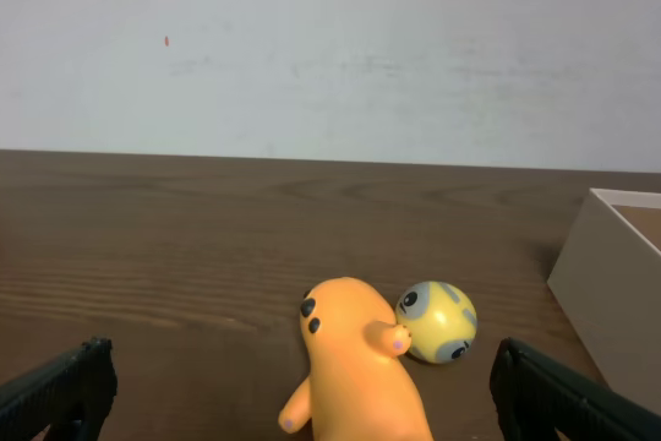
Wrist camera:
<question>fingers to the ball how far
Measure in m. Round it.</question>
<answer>0.20</answer>
